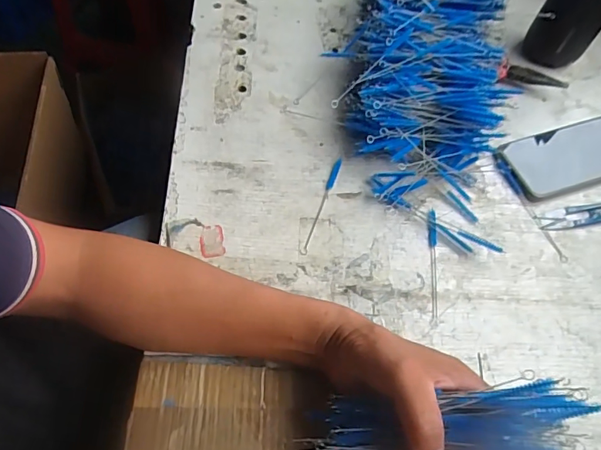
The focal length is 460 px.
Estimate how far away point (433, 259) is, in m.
0.45
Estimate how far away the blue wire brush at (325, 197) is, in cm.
48.0
